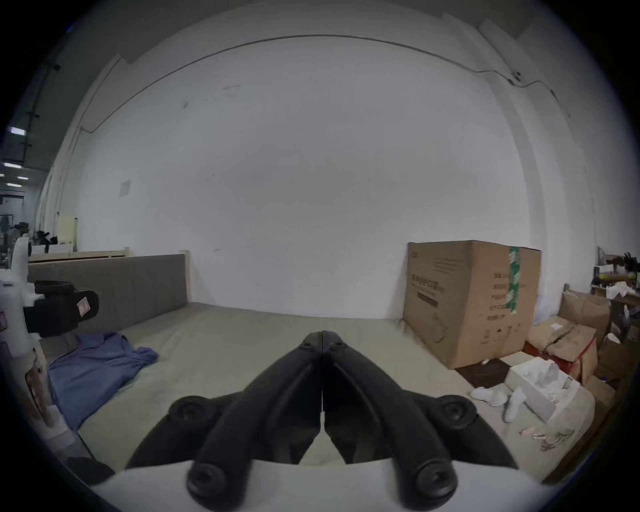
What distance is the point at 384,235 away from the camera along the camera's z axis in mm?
1123

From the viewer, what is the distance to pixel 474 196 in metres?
1.058

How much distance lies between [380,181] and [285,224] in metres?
0.660

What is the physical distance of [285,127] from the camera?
1.111 m

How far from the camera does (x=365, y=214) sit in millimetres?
1121

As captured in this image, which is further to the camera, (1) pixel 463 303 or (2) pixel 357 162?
(2) pixel 357 162

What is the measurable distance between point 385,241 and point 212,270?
3.845ft

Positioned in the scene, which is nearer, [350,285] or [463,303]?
[463,303]

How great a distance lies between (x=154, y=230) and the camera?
1204 mm

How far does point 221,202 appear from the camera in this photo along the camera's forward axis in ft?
3.806

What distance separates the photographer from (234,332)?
82.3cm

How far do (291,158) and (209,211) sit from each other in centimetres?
67.7

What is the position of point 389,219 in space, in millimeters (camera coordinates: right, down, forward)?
(436, -228, 1115)

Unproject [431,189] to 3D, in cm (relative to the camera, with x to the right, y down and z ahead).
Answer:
(75.2, -44.9, 108.4)

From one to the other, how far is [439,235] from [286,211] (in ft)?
3.322

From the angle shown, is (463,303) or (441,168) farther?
(441,168)

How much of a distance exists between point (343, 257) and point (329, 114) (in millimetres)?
1010

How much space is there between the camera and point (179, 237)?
1.190m

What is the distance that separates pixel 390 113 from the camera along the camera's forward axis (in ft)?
3.484

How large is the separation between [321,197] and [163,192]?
1.353m

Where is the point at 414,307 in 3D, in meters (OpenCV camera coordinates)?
(0.539, 0.288, 0.966)
